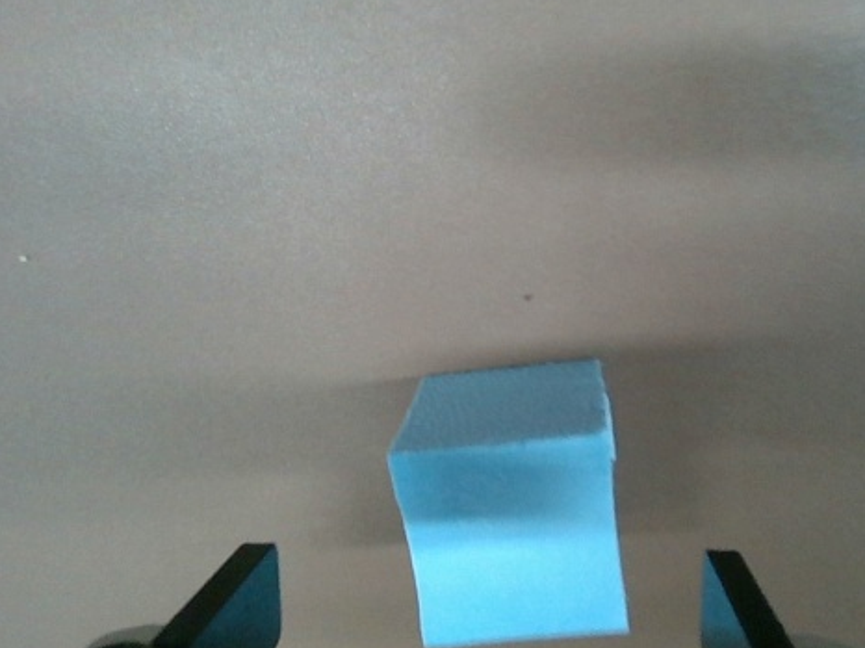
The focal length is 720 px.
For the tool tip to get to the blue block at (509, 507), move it 0.00 metres right, 0.01 metres up and 0.02 metres forward.
